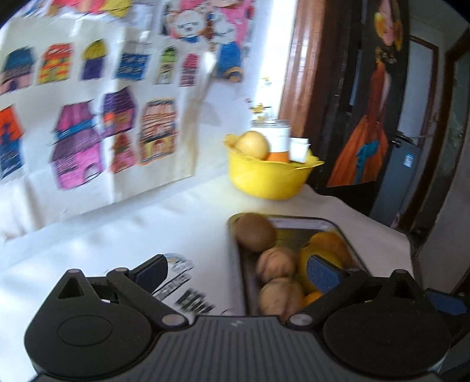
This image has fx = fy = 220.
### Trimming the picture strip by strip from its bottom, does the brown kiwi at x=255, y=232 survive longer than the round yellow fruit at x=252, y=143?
No

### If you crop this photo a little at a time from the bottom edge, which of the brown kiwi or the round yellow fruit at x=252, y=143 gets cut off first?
The brown kiwi

